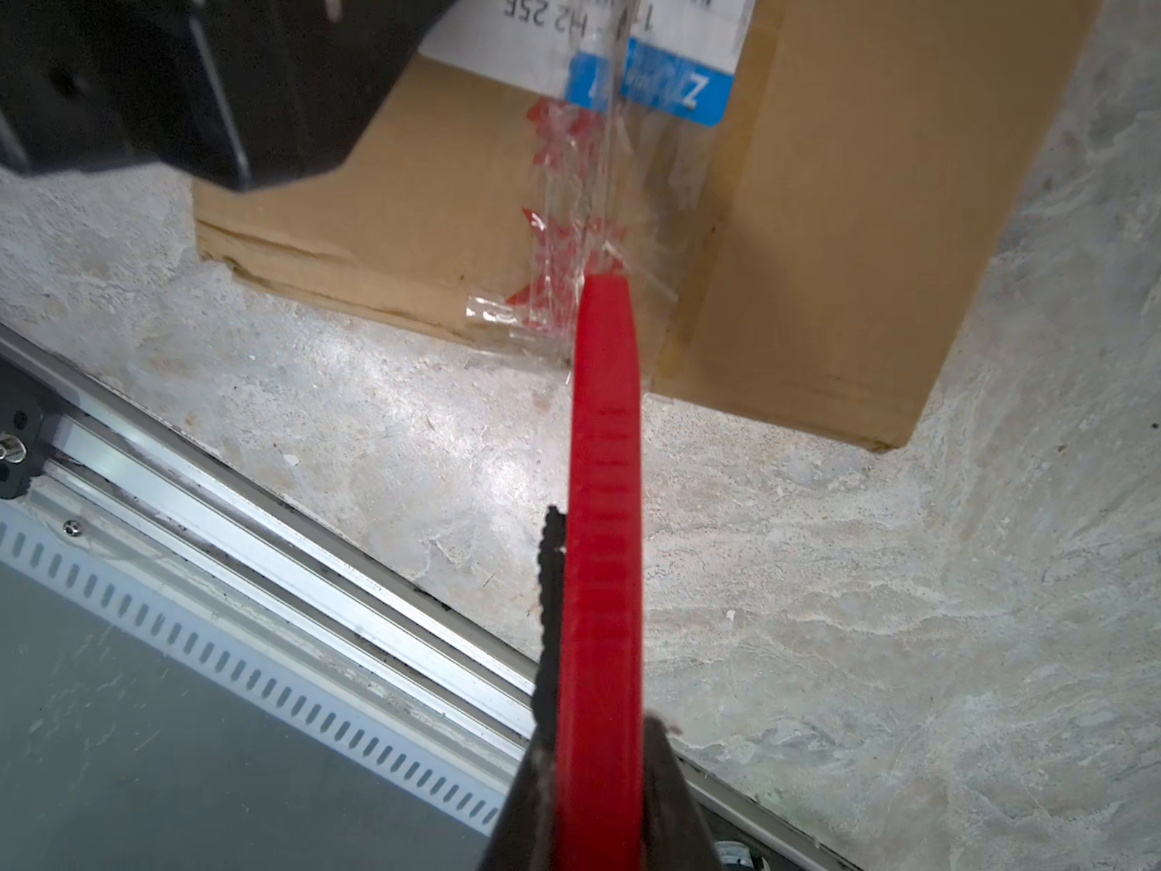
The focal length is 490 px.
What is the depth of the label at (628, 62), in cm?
11.3
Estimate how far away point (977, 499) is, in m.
0.278
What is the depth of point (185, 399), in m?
0.272
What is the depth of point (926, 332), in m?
0.130
